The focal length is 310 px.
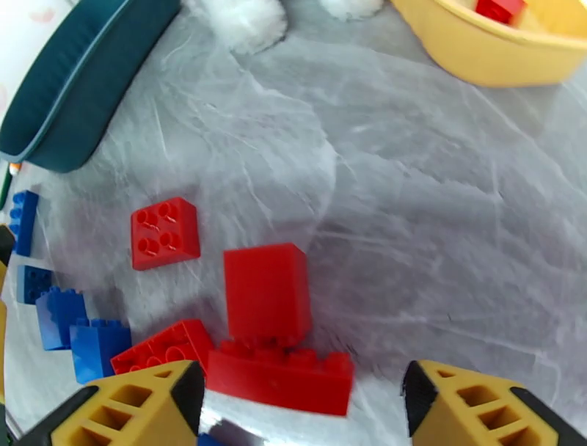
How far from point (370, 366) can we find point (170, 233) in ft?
0.398

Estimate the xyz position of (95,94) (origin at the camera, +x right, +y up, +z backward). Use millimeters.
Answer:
(-158, 100, -179)

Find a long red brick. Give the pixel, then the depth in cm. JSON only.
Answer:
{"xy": [279, 381], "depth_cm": 11.5}

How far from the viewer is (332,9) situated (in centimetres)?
18.2

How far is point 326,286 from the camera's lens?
15.2cm

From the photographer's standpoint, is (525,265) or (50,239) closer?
(525,265)

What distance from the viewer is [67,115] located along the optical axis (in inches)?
6.28

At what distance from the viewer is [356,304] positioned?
0.147 m

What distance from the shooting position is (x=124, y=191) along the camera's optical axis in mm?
192

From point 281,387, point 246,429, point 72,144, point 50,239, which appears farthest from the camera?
point 50,239

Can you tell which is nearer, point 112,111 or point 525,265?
point 525,265

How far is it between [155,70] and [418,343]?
274mm

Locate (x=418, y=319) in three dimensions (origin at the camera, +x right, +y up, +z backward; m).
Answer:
(0.058, -0.046, -0.139)

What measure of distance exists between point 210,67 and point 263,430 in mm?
243

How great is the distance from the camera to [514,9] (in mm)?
131

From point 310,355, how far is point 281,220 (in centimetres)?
7.2

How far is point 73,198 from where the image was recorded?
20.4 centimetres

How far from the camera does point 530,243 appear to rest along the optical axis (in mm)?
134
